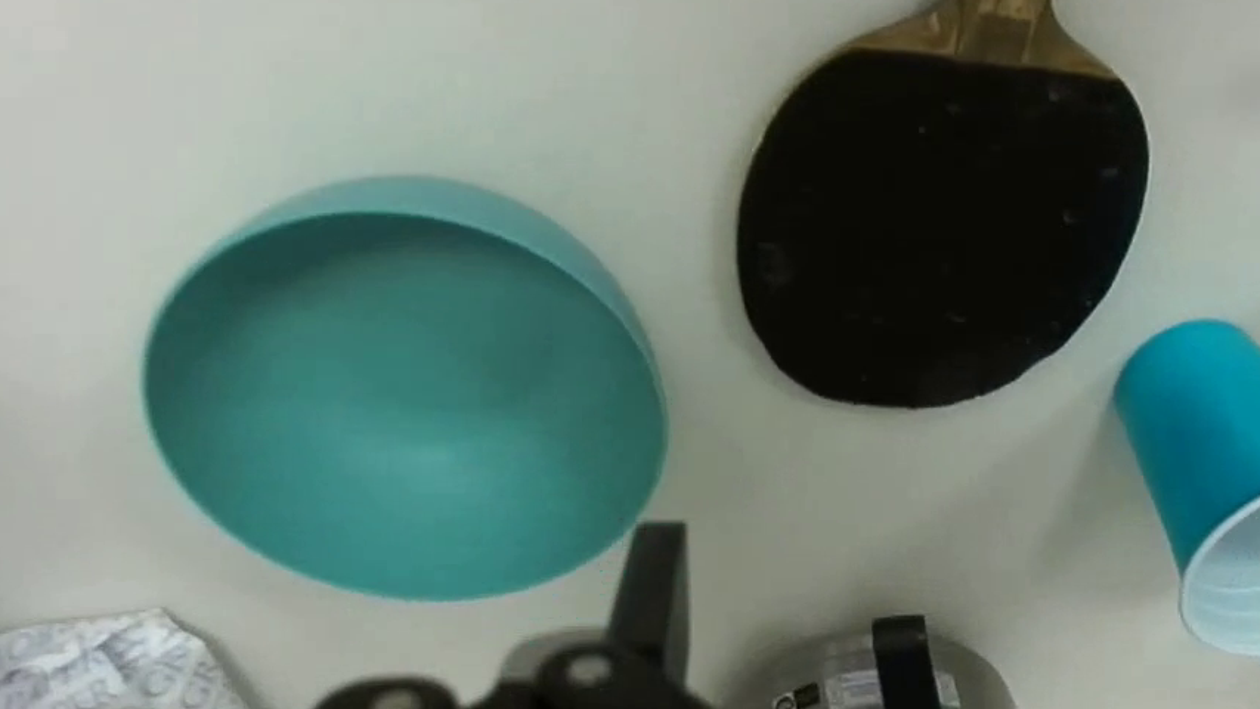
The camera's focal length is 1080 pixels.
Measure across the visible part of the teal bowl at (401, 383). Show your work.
Physical size ≈ 16.7 cm
Opposite edges: (144, 388), (659, 388)
Apparent size = 659 - 144 = 515 px
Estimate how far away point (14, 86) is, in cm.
35.0
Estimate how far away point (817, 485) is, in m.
0.492
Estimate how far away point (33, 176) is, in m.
0.369
